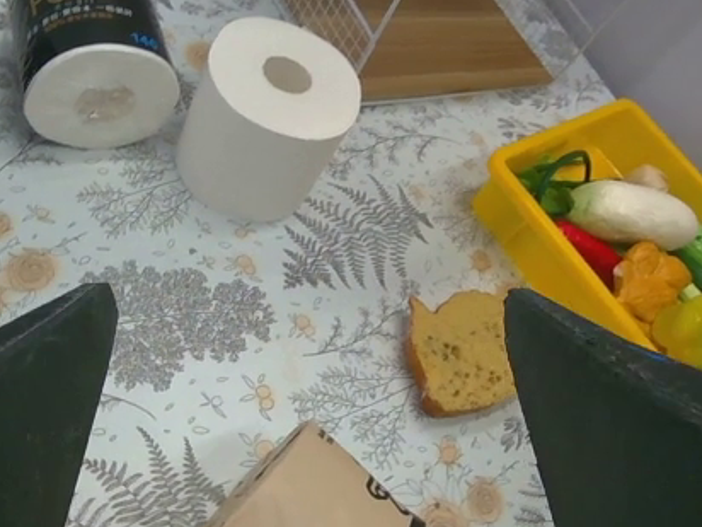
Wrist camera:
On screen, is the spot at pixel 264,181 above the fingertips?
Yes
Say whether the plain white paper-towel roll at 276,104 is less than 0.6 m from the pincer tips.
Yes
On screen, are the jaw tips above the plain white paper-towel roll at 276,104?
No
